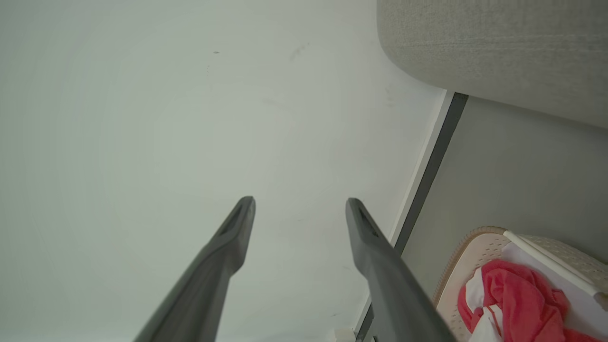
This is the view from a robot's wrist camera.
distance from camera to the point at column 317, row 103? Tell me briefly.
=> I'd estimate 538 mm.
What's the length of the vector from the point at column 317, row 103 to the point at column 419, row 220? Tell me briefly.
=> The distance is about 492 mm.
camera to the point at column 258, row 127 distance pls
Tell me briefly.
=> I'd estimate 551 mm.
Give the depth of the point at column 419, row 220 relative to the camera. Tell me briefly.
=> That's 735 mm.
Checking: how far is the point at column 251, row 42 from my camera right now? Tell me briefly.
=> The depth is 466 mm.
